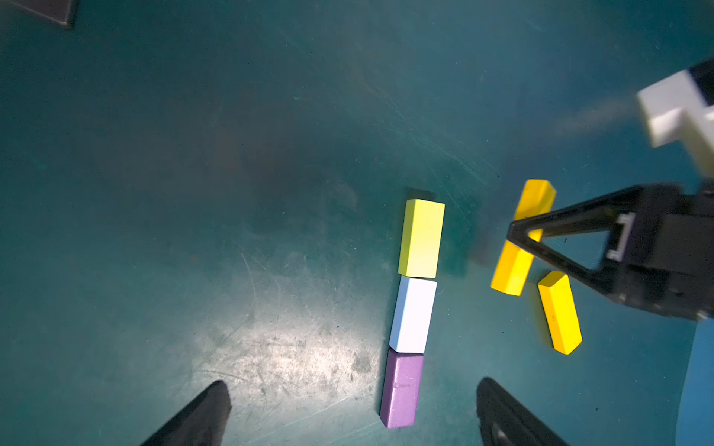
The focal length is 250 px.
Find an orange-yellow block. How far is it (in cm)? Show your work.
Location: (554, 287)
Edge pixels: (546, 316), (575, 309)
Apparent size = √((575 − 546)² + (316 − 309)²) = 30 px
Real size ≈ 3.4 cm
Distance = focal length × real size ÷ apparent size = 250 × 3.4 ÷ 30 = 28.3 cm
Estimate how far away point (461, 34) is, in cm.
21.1
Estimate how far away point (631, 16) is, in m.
0.280
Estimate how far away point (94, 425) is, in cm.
15.3
